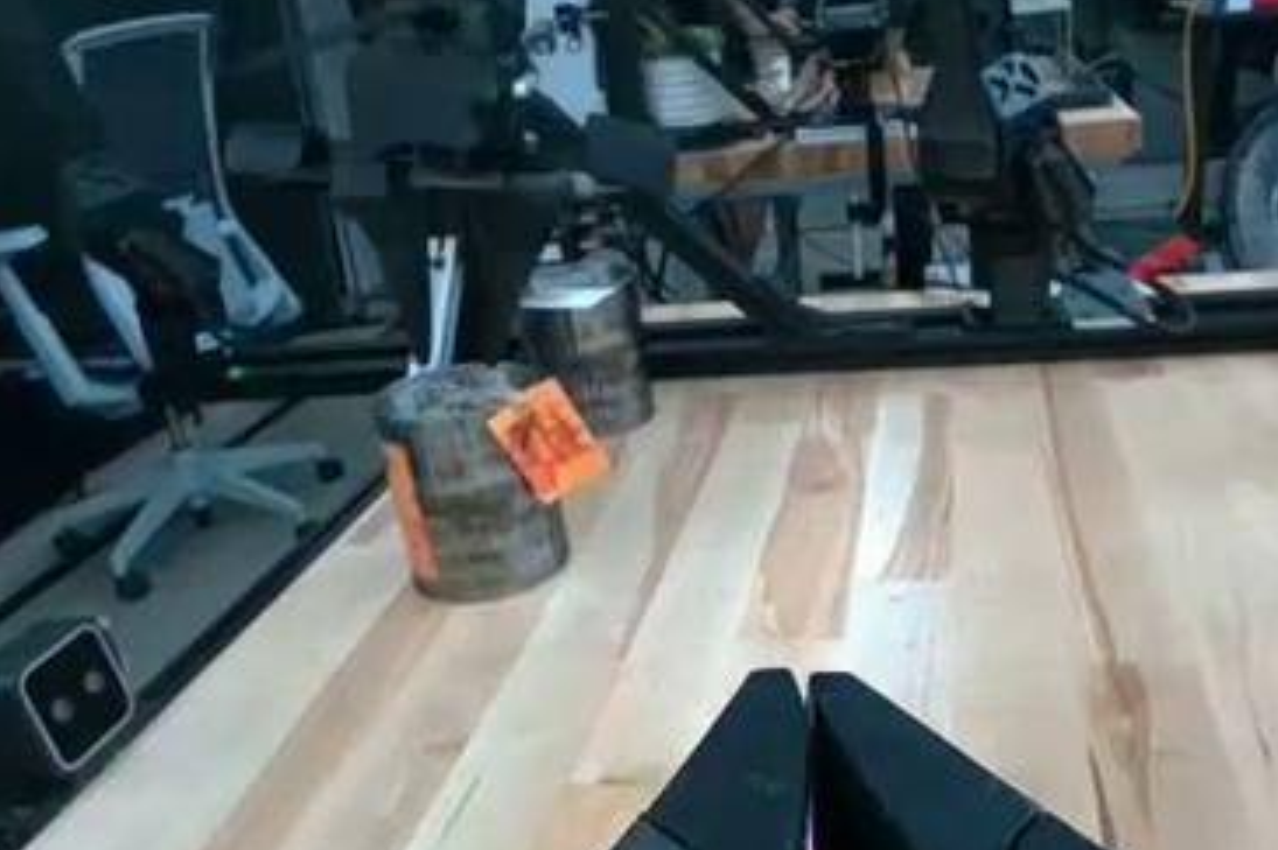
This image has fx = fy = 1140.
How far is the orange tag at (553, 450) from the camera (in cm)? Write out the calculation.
Real size ≈ 4.7 cm
Endpoints: (519, 399), (578, 486)
Size in the image = √((578 - 519)² + (486 - 399)²) = 105 px
Depth = focal length × real size / size in the image = 1140 × 4.7 / 105 = 51.0 cm
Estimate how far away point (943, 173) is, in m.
0.69
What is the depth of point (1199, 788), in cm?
35.8
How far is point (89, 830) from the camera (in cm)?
40.1
